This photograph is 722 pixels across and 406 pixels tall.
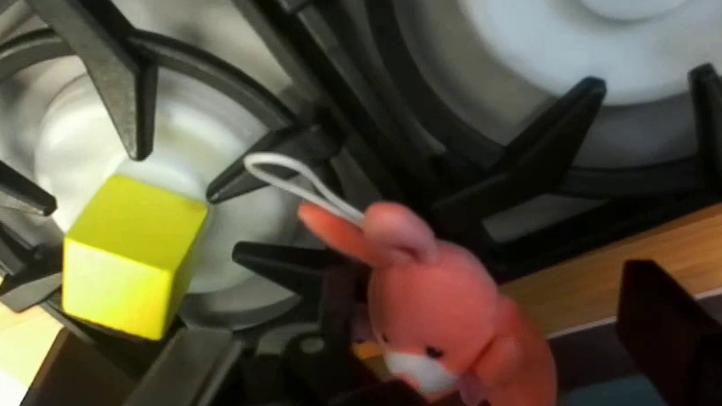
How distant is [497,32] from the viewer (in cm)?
14.0

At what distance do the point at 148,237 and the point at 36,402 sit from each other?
0.113 meters

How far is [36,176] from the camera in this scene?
0.190 meters

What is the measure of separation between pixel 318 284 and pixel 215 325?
5.6 centimetres

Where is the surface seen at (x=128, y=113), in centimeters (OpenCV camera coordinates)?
(-5.4, -2.1, 15.5)

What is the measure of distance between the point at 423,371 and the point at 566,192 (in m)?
0.055

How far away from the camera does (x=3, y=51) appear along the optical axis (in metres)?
0.157

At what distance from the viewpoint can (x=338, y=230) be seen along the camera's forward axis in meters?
0.155

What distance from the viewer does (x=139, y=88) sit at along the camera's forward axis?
152 millimetres

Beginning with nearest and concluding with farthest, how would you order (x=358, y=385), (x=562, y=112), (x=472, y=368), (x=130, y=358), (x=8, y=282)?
1. (x=358, y=385)
2. (x=562, y=112)
3. (x=472, y=368)
4. (x=8, y=282)
5. (x=130, y=358)

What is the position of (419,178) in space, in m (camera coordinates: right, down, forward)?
(0.015, -0.006, 0.161)

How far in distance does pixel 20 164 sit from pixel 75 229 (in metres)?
0.047

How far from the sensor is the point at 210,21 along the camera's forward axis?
0.514 feet

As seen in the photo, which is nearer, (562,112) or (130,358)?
(562,112)

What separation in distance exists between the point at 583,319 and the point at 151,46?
162mm

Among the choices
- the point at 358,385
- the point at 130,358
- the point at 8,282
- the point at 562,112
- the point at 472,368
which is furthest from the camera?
the point at 130,358

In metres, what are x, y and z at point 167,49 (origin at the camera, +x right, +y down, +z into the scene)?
(-0.043, -0.034, 0.148)

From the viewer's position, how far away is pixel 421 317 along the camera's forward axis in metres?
0.152

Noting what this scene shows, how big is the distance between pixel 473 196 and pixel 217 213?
0.073m

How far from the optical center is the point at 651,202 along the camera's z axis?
154mm

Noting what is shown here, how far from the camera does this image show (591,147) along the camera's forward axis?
153 millimetres

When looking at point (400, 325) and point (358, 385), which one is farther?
point (400, 325)
